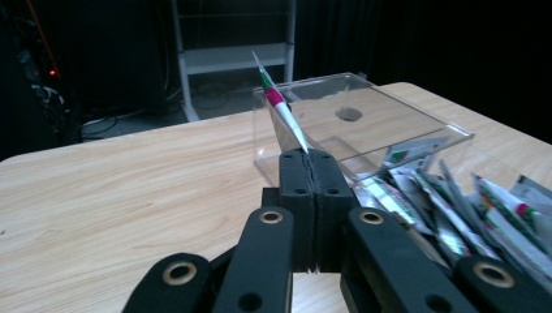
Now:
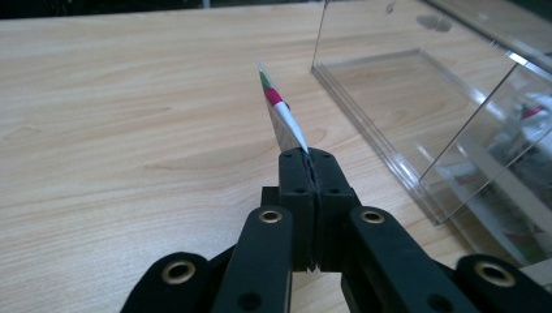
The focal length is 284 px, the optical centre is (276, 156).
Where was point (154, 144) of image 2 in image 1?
[140, 230]
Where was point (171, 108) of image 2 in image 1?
[152, 204]
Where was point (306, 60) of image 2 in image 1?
[251, 155]
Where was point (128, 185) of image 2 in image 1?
[123, 261]
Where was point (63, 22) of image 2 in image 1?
[74, 148]
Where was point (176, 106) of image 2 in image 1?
[156, 201]
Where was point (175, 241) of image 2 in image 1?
hidden
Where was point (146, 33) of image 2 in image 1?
[134, 149]
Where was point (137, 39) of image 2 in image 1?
[128, 155]
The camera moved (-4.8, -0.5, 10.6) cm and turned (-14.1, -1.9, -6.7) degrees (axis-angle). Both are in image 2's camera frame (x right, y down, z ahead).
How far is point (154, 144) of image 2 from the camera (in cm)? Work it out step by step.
Same point in image 1: (140, 230)
Lens distortion: small
Without the rotation = (140, 230) rotated by (14.1, 1.9, 6.7) degrees = (151, 143)
Parallax in x = 151 − 154 = -3 px, too small to triangulate
Estimated depth ≈ 20.8 cm
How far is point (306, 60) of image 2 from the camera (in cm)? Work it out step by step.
Same point in image 1: (251, 155)
Lens distortion: small
Without the rotation = (251, 155) rotated by (14.1, 1.9, 6.7) degrees = (264, 81)
Parallax in x = 264 − 306 = -42 px
Pixels from centre = 264 − 276 = -12 px
Depth = (focal length × move right − pixels from centre × move ahead) / parallax = (284 × (-4.8) − (-12) × 10.6) / (-42) = (-1363.2 − (-127.2)) / (-42) = -1236 / (-42) = 29.4 cm
